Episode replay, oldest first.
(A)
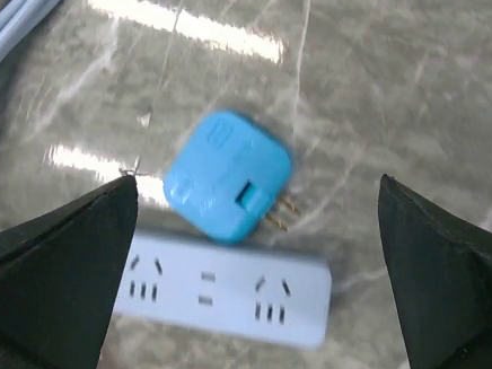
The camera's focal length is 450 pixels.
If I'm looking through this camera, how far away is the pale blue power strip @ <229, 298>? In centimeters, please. 23.5
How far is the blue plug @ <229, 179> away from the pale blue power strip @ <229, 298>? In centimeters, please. 6.3
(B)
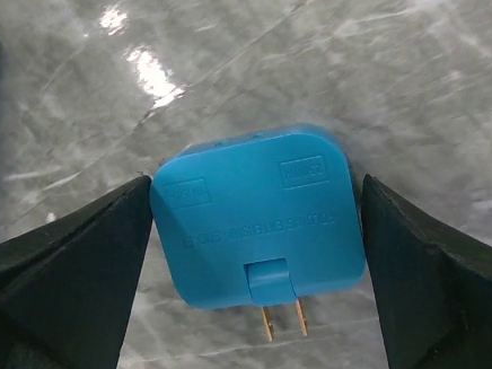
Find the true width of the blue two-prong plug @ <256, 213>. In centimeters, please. 6.3
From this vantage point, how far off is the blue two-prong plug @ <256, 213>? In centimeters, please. 13.7
